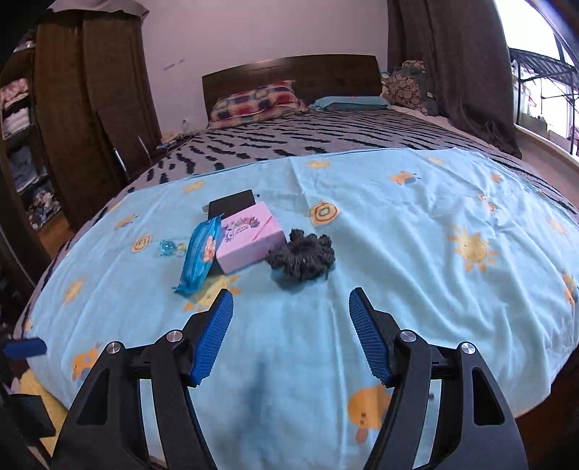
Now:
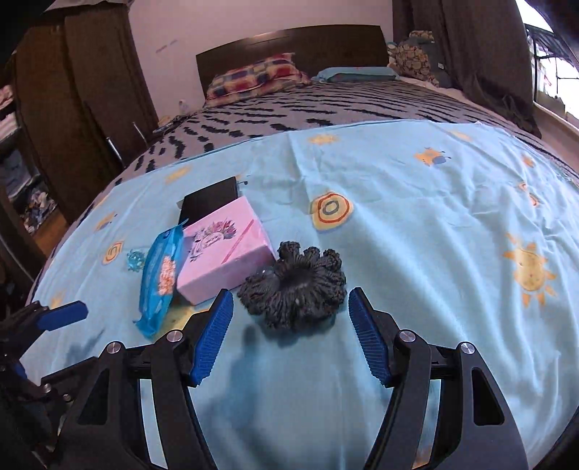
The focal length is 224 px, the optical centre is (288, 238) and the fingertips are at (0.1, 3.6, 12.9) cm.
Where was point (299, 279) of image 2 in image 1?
[304, 250]
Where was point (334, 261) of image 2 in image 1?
[326, 241]
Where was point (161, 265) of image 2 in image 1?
[206, 241]
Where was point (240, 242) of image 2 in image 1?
[264, 229]
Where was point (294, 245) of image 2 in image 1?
[300, 231]
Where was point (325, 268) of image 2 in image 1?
[320, 244]
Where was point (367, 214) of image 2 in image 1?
[349, 216]
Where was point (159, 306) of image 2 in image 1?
[202, 270]
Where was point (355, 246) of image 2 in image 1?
[340, 234]
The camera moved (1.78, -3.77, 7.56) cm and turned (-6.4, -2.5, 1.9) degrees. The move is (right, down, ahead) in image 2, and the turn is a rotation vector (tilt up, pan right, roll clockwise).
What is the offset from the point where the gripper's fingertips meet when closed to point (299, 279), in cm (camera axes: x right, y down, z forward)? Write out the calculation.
Match in image 1: (304, 250)
Lens distortion: small
Without the rotation = (304, 250) rotated by (6.4, 2.5, -1.9) degrees = (314, 224)
Parallax in y = 224 - 279 = -55 px
Pixels from centre = 224 - 238 = -14 px
Depth = (focal length * move down - pixels from centre * move ahead) / parallax = (224 * (-3.77) - (-14) * 7.56) / (-55) = (-844.48 - (-105.84)) / (-55) = -738.64 / (-55) = 13.4 cm
Right of the camera = (x - centre x) * depth / focal length = (299 - 288) * 13.4 / 224 = 0.7 cm
Down from the camera = (y - centre y) * depth / focal length = (279 - 238) * 13.4 / 224 = 2.5 cm
From the fingertips = (right, down, depth) - fingertips = (0.7, 2.5, 13.4) - (0.1, 3.6, 12.9) = (0.6, -1.1, 0.5) cm
Between the fingers? maybe
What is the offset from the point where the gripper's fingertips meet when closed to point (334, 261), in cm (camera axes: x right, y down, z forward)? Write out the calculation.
Match in image 1: (326, 241)
Lens distortion: small
Without the rotation = (326, 241) rotated by (6.4, 2.5, -1.9) degrees = (336, 214)
Parallax in y = 214 - 261 = -47 px
Pixels from centre = 214 - 238 = -24 px
Depth = (focal length * move down - pixels from centre * move ahead) / parallax = (224 * (-3.77) - (-24) * 7.56) / (-47) = (-844.48 - (-181.44)) / (-47) = -663.04 / (-47) = 14.1 cm
Right of the camera = (x - centre x) * depth / focal length = (334 - 288) * 14.1 / 224 = 2.9 cm
Down from the camera = (y - centre y) * depth / focal length = (261 - 238) * 14.1 / 224 = 1.4 cm
From the fingertips = (right, down, depth) - fingertips = (2.9, 1.4, 14.1) - (0.1, 3.6, 12.9) = (2.8, -2.2, 1.2) cm
Between the fingers? no
